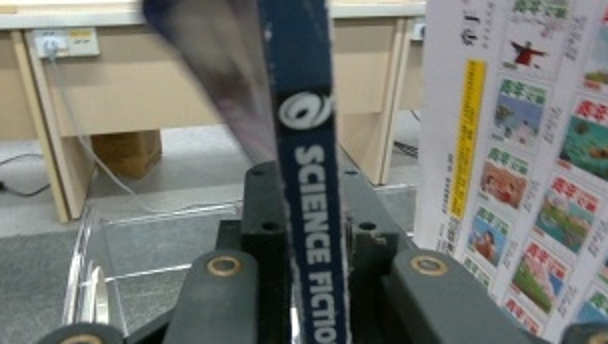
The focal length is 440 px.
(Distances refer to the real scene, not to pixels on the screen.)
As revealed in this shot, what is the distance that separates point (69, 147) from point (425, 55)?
146.9 centimetres

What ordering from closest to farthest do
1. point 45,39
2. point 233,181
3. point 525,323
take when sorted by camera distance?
point 525,323 → point 45,39 → point 233,181

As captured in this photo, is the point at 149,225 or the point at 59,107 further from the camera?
the point at 59,107

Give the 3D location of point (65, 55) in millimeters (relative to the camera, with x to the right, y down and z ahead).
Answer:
(-701, -344, 1208)

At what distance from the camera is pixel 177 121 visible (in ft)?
4.693

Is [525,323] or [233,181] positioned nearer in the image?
[525,323]

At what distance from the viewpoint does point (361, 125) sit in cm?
187.4

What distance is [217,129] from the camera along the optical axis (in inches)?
88.59

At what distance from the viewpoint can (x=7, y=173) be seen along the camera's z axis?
173.6 cm

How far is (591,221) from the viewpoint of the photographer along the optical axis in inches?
7.37

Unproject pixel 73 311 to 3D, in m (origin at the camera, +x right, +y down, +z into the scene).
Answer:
(-0.083, 0.050, 0.148)

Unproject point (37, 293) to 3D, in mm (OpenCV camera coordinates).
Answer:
(-767, 349, 1183)

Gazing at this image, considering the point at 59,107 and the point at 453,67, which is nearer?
the point at 453,67

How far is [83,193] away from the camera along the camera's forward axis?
156.3 cm

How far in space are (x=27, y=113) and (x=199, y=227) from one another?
4.276 ft

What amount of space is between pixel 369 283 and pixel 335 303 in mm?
13

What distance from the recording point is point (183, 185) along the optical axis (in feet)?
5.775

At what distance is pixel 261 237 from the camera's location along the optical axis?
0.079 meters

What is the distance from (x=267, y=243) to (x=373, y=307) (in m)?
0.023

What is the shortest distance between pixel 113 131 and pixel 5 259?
52.4 cm

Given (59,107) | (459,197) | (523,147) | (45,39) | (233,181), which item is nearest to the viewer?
(523,147)

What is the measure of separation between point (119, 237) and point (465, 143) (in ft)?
0.646

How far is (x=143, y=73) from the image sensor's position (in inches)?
51.59
